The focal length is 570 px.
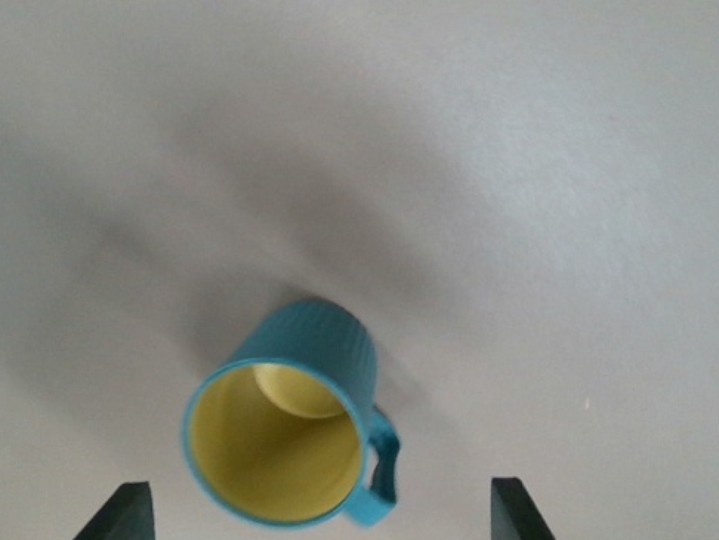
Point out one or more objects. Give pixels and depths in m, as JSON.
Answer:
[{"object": "cup", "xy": [287, 420], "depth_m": 0.327}, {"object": "table", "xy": [593, 188], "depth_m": 0.289}]

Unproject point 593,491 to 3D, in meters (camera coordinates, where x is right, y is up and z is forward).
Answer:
(0.135, -0.128, 0.325)

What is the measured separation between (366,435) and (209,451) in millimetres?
78

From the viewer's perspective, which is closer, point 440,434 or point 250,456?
point 250,456

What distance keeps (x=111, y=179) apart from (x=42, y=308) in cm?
9.4

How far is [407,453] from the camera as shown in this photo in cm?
33.5

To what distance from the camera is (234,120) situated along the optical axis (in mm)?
303

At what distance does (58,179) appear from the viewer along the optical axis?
322mm

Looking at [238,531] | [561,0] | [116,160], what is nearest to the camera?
[561,0]

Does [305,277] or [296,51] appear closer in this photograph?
[296,51]

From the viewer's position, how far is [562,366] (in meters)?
0.311

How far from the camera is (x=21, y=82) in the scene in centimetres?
31.2

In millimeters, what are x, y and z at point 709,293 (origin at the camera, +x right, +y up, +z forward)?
(181, -12, 293)

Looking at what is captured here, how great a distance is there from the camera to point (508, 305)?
1.008ft

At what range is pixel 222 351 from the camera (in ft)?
1.098

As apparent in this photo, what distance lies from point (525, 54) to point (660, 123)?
7.4 cm

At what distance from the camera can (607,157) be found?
0.285 meters

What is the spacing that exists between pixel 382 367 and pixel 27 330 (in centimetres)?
21.8
